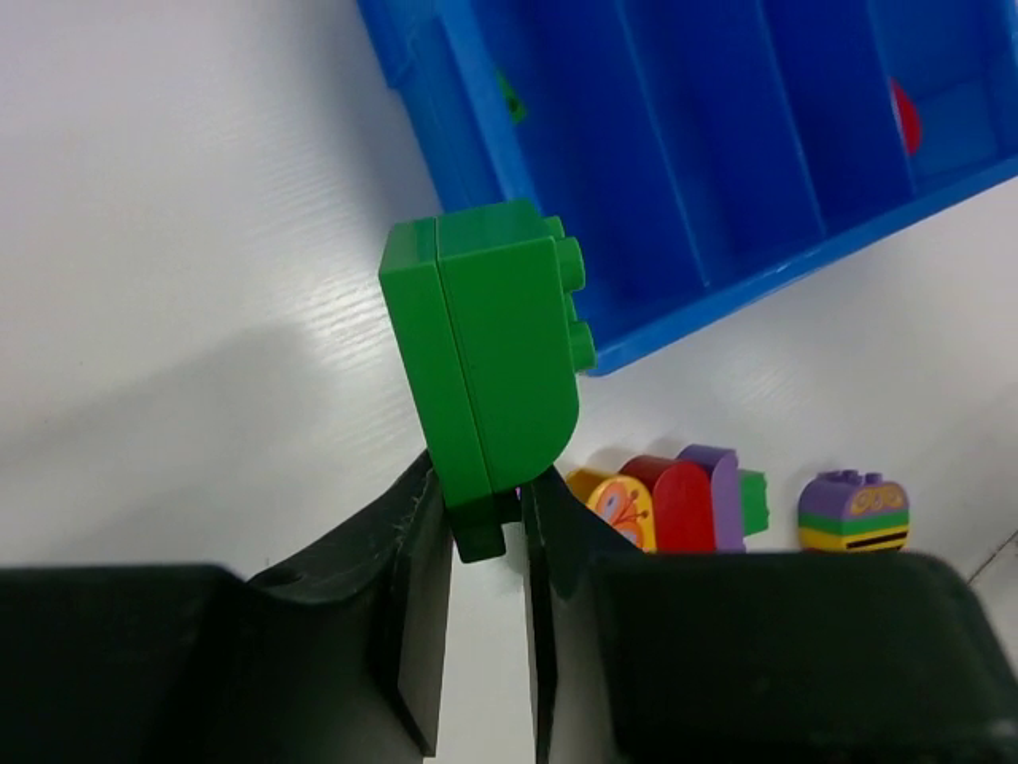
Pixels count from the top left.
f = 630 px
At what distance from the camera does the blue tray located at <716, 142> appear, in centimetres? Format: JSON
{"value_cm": 33.9}
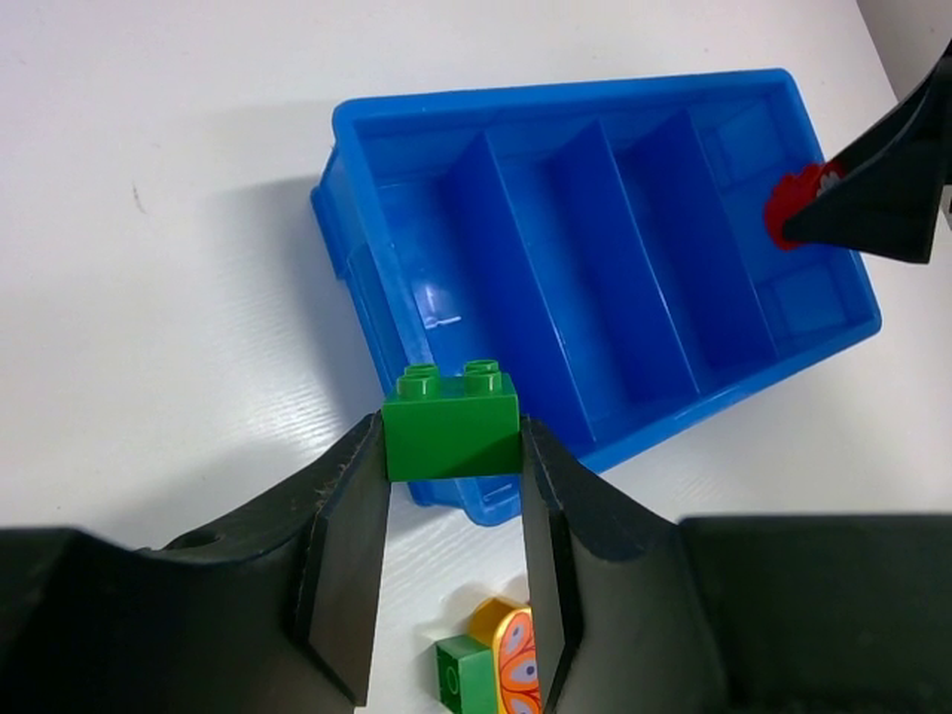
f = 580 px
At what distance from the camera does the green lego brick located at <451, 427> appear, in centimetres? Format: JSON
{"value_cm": 13.8}
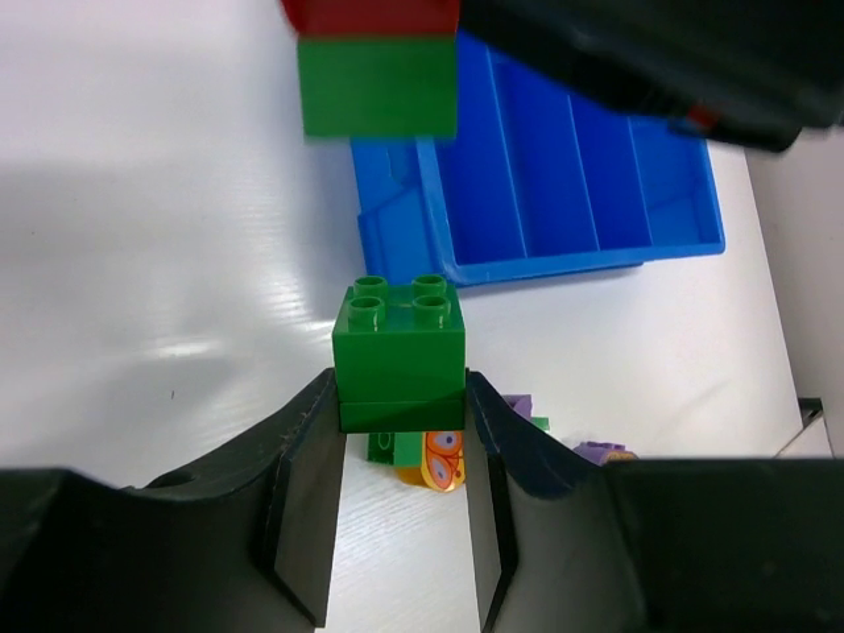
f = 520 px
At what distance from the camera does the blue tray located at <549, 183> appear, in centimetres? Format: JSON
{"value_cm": 41.3}
